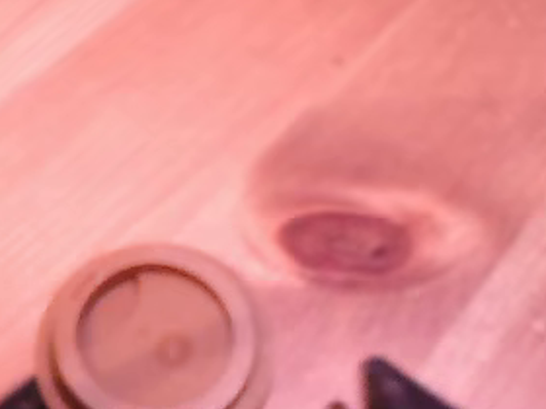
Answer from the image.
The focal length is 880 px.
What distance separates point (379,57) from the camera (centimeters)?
Around 18.4 cm.
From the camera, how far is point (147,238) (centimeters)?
Around 15.3 cm.
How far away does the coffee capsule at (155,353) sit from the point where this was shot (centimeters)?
Around 11.0 cm.
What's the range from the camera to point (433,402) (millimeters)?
Around 114 mm.
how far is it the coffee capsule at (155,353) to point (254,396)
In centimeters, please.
Around 1.3 cm.
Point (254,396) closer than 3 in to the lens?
Nope.
